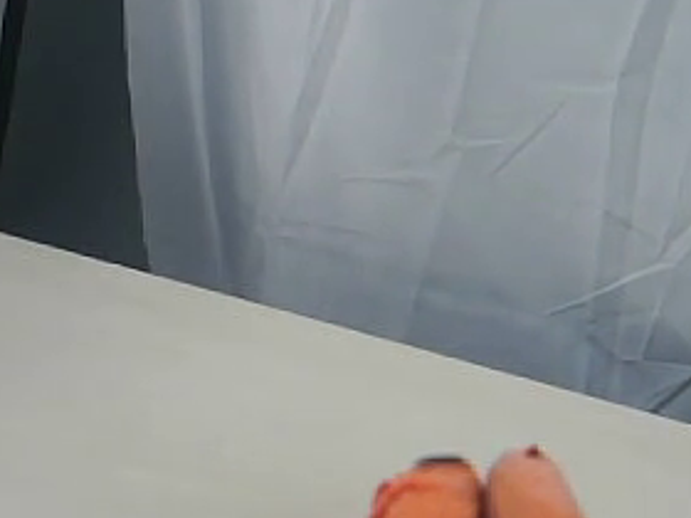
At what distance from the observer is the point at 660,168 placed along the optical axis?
29.35 inches

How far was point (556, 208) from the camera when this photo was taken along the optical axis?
76.3 centimetres

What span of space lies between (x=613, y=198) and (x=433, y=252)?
121 mm

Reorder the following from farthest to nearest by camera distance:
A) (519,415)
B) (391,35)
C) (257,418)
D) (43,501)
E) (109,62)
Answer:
(109,62)
(391,35)
(519,415)
(257,418)
(43,501)

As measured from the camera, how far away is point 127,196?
866 mm

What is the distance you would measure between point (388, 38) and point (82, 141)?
17.80 inches

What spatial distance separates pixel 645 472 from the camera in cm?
63.8

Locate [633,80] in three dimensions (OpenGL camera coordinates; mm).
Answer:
(176, 110, -730)

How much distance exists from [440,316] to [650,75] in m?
0.207

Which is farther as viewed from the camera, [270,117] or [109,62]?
[109,62]

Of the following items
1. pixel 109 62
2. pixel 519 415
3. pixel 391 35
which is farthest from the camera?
pixel 109 62

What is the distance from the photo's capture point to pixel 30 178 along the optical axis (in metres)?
1.135

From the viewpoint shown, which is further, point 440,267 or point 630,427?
point 440,267

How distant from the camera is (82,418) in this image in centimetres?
55.6

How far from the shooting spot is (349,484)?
55.6cm

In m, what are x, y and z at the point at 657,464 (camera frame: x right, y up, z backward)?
(0.168, -0.112, -0.647)

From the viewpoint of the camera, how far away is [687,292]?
30.27 inches

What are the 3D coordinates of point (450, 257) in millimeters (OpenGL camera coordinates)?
(68, 1, -782)

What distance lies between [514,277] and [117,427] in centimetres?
31.5

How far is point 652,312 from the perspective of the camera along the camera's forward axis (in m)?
0.777

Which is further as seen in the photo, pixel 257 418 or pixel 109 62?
pixel 109 62

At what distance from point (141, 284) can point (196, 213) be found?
14.2 centimetres

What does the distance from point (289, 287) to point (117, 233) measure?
27.1 centimetres
